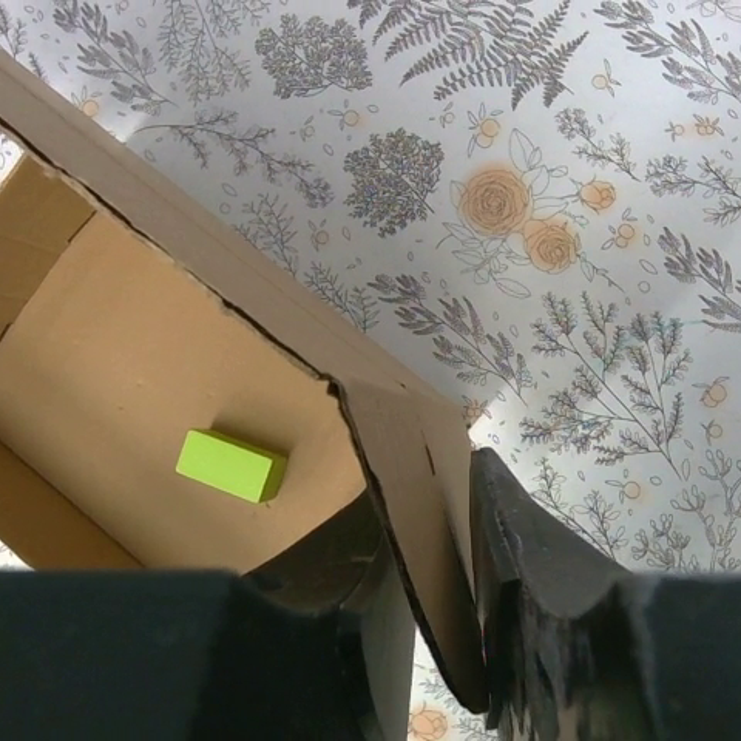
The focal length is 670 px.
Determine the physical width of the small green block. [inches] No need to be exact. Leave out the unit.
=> 1
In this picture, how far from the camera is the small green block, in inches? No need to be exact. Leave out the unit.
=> 14
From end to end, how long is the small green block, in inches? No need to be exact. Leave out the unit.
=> 2
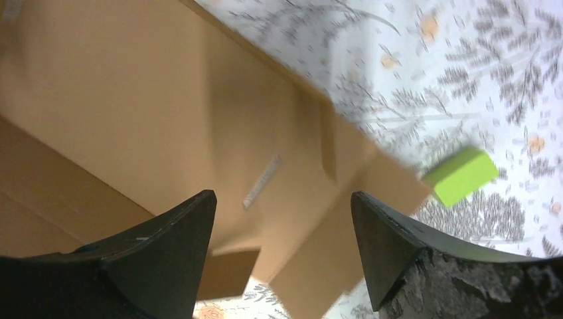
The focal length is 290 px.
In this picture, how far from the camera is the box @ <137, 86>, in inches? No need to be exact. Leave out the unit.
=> 10
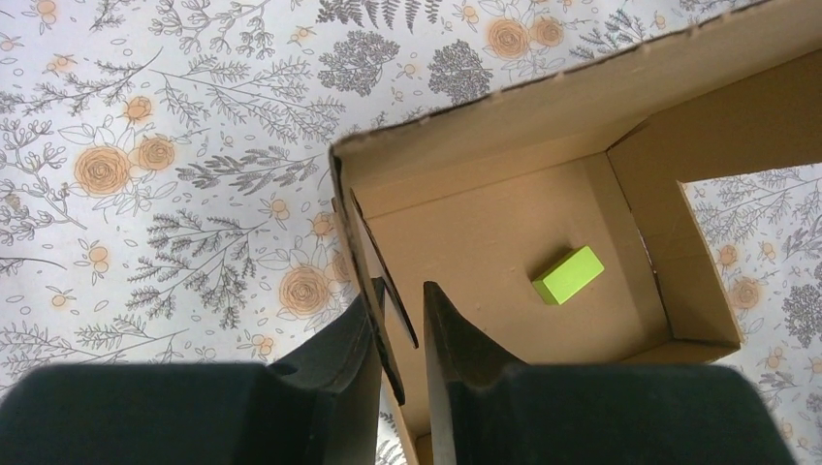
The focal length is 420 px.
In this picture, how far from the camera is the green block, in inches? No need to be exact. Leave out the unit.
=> 14
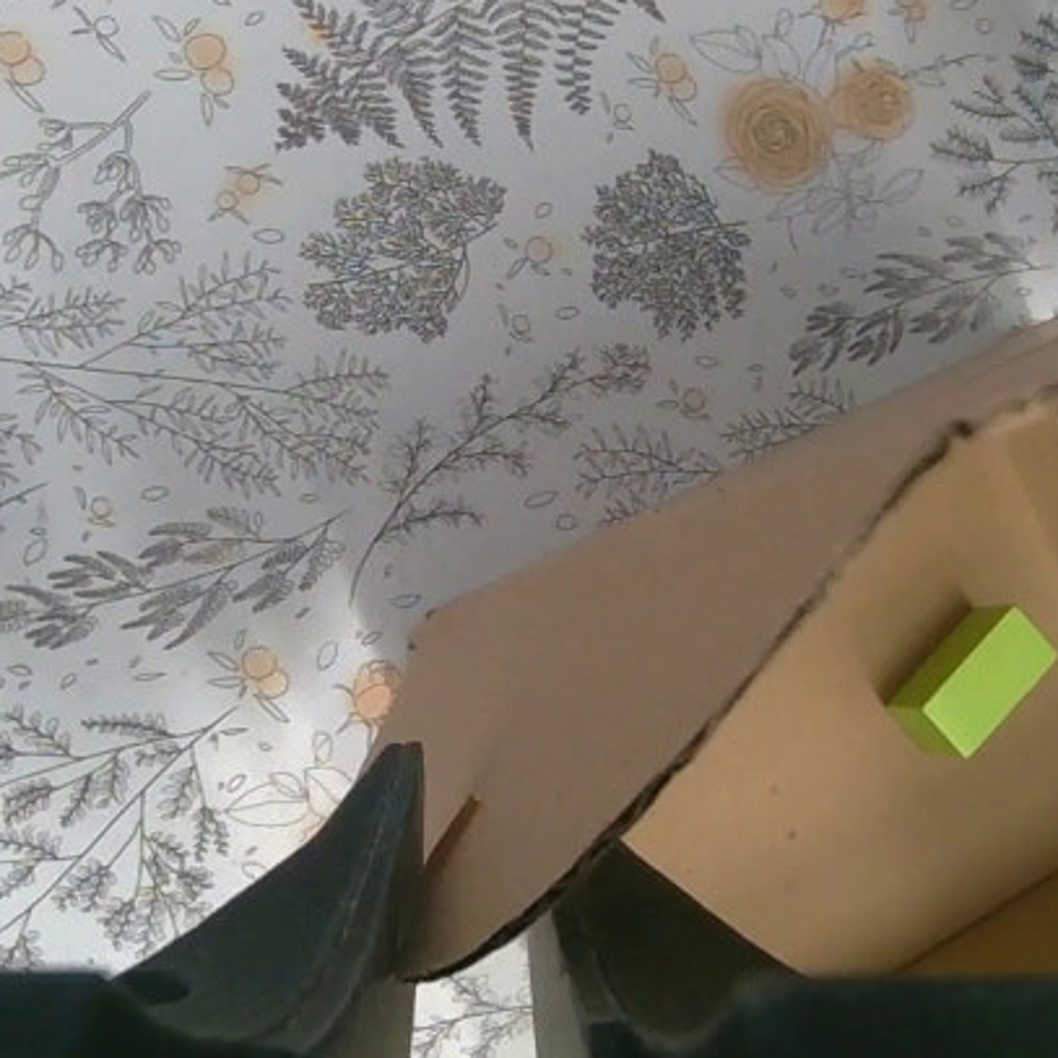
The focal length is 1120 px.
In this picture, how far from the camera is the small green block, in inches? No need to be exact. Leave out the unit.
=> 15
